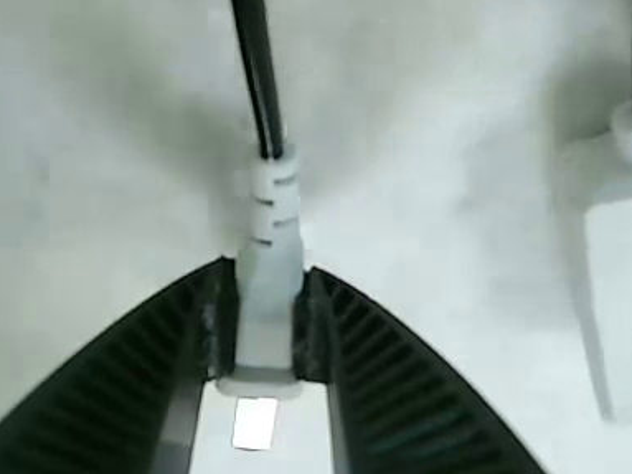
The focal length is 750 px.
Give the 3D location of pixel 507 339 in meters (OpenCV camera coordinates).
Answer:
(0.037, 0.020, 0.151)

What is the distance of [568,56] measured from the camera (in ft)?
0.366

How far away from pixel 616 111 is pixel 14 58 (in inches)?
3.67

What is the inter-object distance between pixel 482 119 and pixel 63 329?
0.096m

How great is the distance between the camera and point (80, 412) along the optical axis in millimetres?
93

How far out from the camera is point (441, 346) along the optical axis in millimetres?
153

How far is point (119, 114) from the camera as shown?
4.84 inches

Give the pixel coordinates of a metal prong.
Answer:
[254,426]

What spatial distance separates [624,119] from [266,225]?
5.6 centimetres

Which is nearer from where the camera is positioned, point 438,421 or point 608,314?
point 438,421

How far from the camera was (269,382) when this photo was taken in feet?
0.415

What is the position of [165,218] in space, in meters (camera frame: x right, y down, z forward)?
(-0.028, -0.003, 0.137)

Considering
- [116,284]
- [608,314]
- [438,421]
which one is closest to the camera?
[438,421]

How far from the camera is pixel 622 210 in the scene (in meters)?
0.109

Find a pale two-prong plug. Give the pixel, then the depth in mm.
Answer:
(269, 250), 125 mm

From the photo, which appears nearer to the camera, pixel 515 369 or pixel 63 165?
pixel 63 165

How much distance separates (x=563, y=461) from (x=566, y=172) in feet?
0.273

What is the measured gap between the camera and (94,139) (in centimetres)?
12.6

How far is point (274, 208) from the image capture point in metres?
0.122
